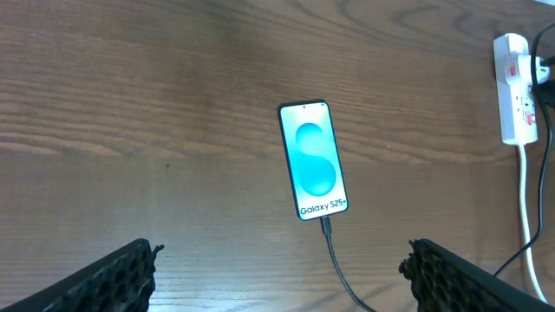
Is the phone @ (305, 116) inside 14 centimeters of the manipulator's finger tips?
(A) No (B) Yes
A
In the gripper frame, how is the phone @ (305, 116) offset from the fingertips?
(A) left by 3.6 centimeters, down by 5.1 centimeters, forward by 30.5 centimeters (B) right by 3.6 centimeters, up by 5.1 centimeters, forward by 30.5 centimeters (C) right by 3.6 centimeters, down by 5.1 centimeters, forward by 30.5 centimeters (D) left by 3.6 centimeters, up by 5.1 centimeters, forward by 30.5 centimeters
C
